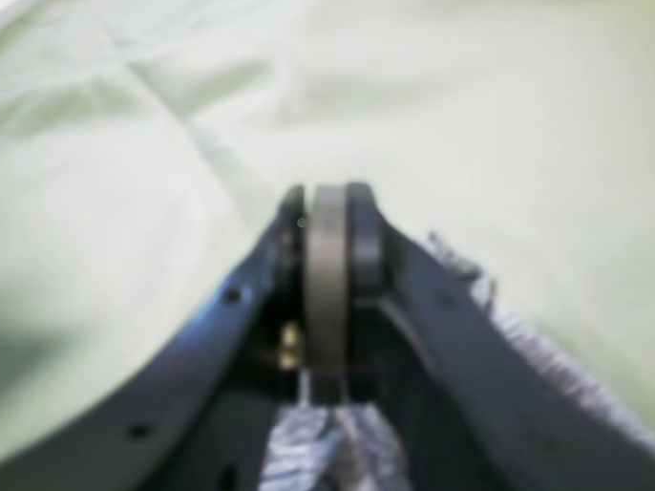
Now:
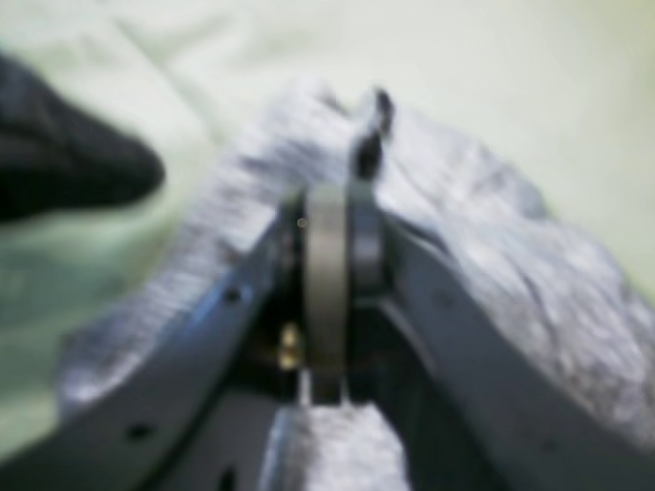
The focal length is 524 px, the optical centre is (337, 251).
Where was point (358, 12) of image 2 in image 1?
[410, 61]
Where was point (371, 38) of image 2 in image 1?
[426, 91]
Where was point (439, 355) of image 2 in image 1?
on the gripper
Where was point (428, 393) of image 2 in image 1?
on the gripper
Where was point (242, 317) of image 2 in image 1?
on the gripper
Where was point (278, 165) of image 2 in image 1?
hidden
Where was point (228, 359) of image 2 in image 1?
on the gripper
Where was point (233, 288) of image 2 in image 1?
on the gripper
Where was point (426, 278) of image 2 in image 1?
on the gripper
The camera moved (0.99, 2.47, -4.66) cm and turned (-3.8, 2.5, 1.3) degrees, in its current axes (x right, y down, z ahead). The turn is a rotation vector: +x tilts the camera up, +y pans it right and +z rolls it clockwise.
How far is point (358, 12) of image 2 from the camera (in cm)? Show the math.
Same point in image 1: (410, 61)
Lens distortion: small
Corrected for the turn = (410, 61) rotated by (3.8, -2.5, -1.3) degrees = (384, 20)
Parallax in x = 384 - 358 = 26 px
Pixels from centre = 384 - 337 = 47 px
Depth = (focal length * move right - pixels from centre * move ahead) / parallax = (524 * 0.99 - 47 * (-4.66)) / 26 = (518.76 - (-219.02)) / 26 = 737.78 / 26 = 28.4 cm
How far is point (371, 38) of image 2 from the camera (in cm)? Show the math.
Same point in image 1: (426, 91)
Lens distortion: small
Corrected for the turn = (426, 91) rotated by (3.8, -2.5, -1.3) degrees = (400, 52)
Parallax in x = 400 - 371 = 29 px
Pixels from centre = 400 - 337 = 63 px
Depth = (focal length * move right - pixels from centre * move ahead) / parallax = (524 * 0.99 - 63 * (-4.66)) / 29 = (518.76 - (-293.58)) / 29 = 812.34 / 29 = 28.0 cm
